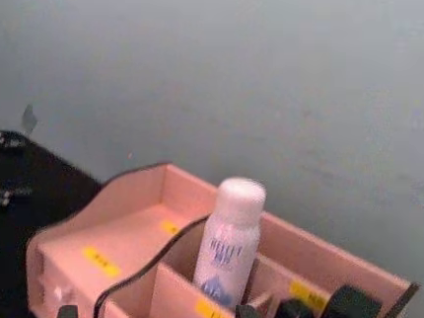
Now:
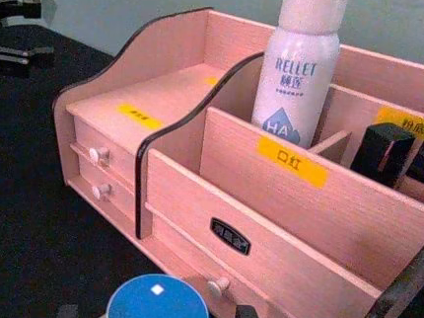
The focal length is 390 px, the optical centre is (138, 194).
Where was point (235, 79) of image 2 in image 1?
[180, 242]
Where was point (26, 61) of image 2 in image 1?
[6, 202]
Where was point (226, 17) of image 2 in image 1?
[180, 174]
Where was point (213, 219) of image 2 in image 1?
out of view
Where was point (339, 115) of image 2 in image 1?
[263, 279]
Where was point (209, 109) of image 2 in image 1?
[159, 265]
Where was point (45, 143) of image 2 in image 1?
[14, 263]
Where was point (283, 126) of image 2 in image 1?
[217, 289]
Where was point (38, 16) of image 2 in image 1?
[21, 155]
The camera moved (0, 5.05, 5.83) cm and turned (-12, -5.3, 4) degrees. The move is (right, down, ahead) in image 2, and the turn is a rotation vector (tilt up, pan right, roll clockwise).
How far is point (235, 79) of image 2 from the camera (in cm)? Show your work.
Same point in image 1: (180, 242)
Lens distortion: small
Without the rotation = (180, 242) rotated by (12, 5.3, -4) degrees = (217, 156)
Parallax in y = 156 - 79 = 77 px
Pixels from centre = 156 - 194 = -38 px
Depth = (focal length * move down - pixels from centre * move ahead) / parallax = (390 * 5.05 - (-38) * 5.83) / 77 = (1969.5 - (-221.54)) / 77 = 2191.04 / 77 = 28.5 cm
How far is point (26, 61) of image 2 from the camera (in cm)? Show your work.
Same point in image 1: (6, 202)
Lens distortion: small
Without the rotation = (6, 202) rotated by (12, 5.3, -4) degrees = (42, 128)
Parallax in y = 128 - 61 = 67 px
Pixels from centre = 128 - 194 = -66 px
Depth = (focal length * move down - pixels from centre * move ahead) / parallax = (390 * 5.05 - (-66) * 5.83) / 67 = (1969.5 - (-384.78)) / 67 = 2354.28 / 67 = 35.1 cm
